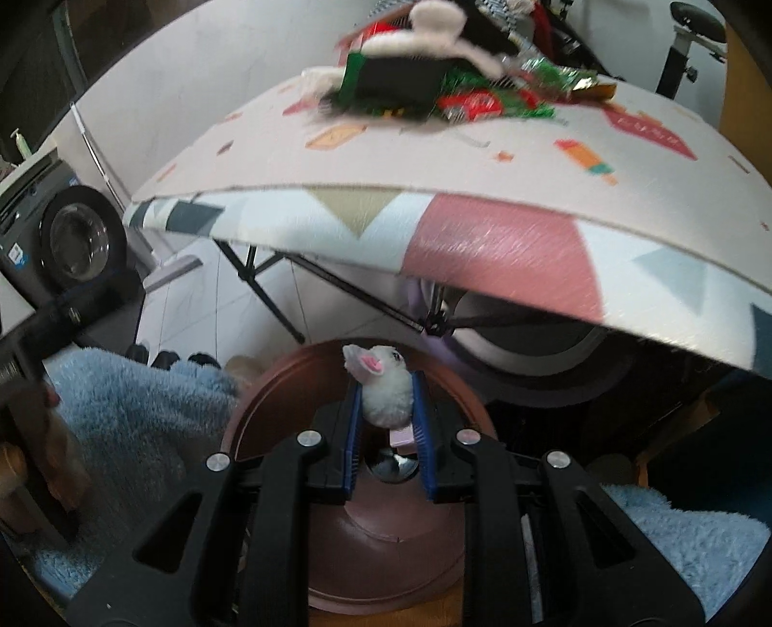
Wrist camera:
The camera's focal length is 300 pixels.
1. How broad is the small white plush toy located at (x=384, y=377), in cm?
1.9 centimetres
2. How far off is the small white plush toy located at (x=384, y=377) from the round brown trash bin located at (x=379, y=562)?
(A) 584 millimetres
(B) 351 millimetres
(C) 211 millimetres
(B)
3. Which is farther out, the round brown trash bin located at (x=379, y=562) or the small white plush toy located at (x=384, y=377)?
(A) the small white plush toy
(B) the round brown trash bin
(B)
